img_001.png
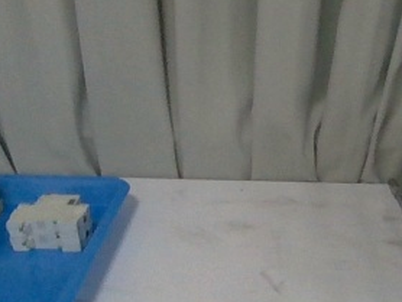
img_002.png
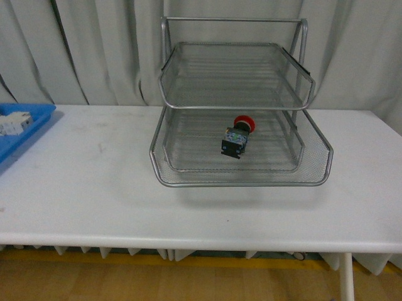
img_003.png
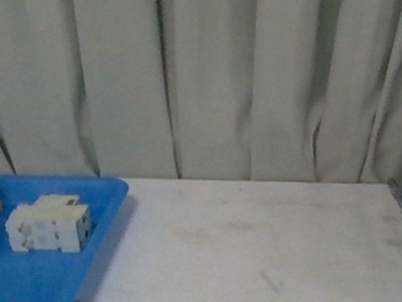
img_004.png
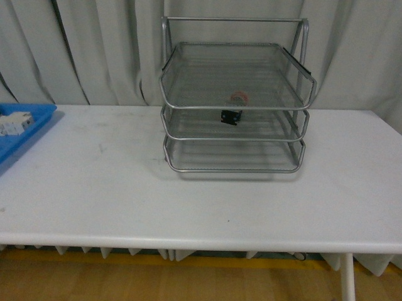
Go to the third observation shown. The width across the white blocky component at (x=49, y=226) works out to 0.08 metres.
